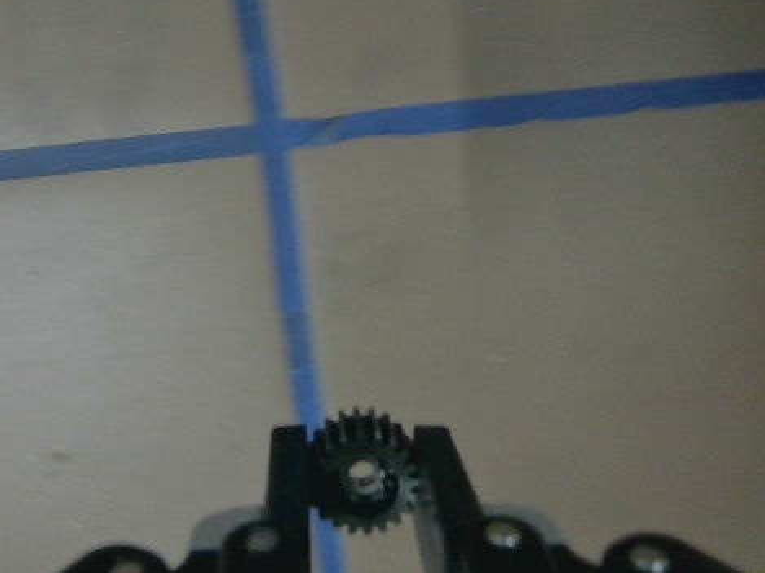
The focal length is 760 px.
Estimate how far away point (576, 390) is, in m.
0.278
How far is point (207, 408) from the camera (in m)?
0.279
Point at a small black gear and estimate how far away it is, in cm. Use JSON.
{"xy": [367, 474], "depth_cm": 14.7}
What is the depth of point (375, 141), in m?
0.251
